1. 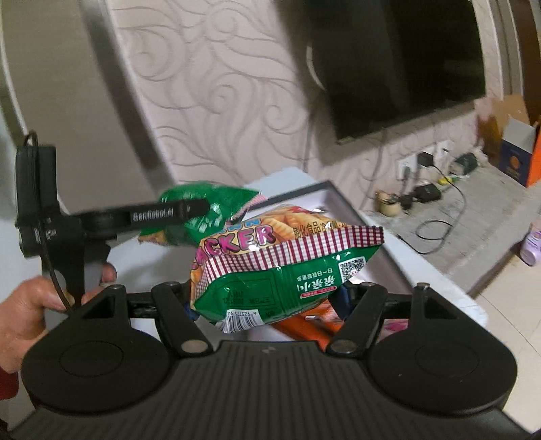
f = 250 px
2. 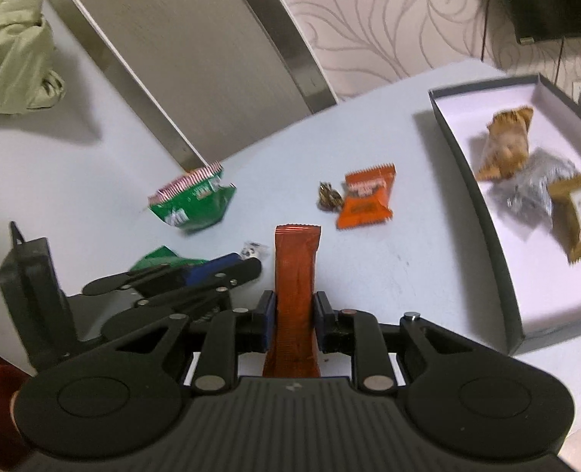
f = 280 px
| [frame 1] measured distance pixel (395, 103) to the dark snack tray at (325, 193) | 46.7 centimetres |
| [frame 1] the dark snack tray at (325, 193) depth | 42.6 centimetres |
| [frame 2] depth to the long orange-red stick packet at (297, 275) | 14.7 centimetres |
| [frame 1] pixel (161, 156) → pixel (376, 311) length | 59.6 centimetres |
